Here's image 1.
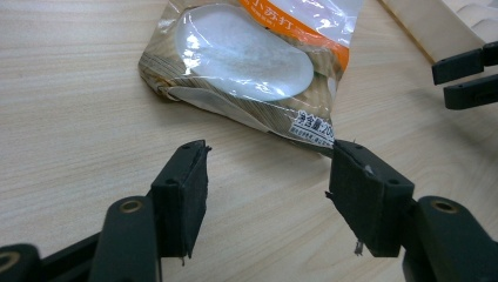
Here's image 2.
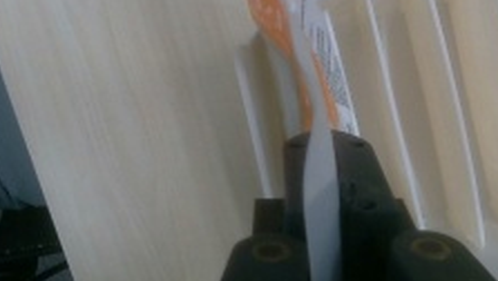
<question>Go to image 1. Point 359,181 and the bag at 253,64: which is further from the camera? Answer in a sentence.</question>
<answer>Of point 359,181 and the bag at 253,64, the one farther from the camera is the bag at 253,64.</answer>
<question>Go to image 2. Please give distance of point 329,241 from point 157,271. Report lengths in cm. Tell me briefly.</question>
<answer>The distance separating point 329,241 and point 157,271 is roughly 24.0 cm.</answer>
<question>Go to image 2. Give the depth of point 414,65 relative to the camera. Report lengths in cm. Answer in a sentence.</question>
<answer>From the look of it, point 414,65 is 27.2 cm from the camera.</answer>
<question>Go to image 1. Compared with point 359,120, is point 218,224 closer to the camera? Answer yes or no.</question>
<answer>Yes.</answer>
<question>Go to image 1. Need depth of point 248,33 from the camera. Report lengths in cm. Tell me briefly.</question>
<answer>The z-distance from the camera to point 248,33 is 16.4 cm.</answer>
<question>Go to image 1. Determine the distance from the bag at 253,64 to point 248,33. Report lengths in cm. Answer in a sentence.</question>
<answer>The segment joining the bag at 253,64 and point 248,33 has a length of 2.8 cm.</answer>
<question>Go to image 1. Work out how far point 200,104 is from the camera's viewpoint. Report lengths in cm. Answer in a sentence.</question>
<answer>From where the picture was taken, point 200,104 is about 14.5 cm away.</answer>
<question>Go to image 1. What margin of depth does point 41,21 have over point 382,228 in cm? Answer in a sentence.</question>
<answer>The depth offset of point 41,21 relative to point 382,228 is 7.4 cm.</answer>
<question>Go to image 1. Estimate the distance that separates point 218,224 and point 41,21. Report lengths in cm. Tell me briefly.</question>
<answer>The estimated distance from point 41,21 to point 218,224 is 15.3 cm.</answer>
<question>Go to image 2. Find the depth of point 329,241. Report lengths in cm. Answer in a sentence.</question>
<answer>From where the picture was taken, point 329,241 is about 8.1 cm away.</answer>
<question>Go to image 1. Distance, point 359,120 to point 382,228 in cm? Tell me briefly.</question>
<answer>As the crow flies, point 359,120 to point 382,228 is 16.0 cm.</answer>
